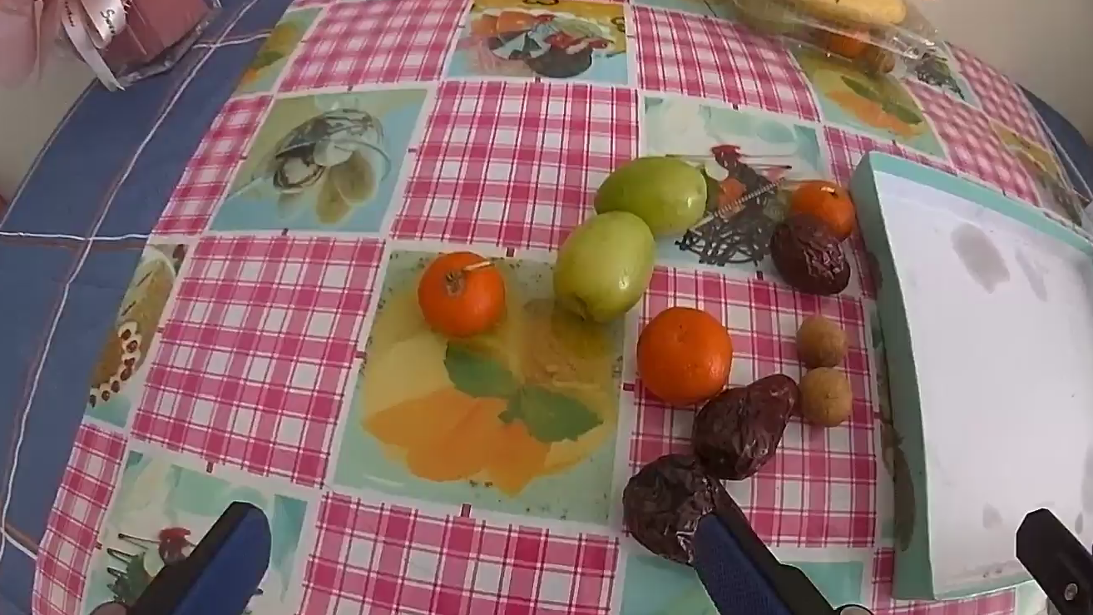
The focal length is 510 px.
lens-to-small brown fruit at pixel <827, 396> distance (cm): 16.9
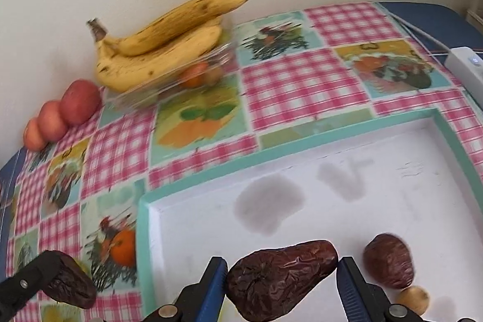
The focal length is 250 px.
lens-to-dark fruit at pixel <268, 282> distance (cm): 9.9
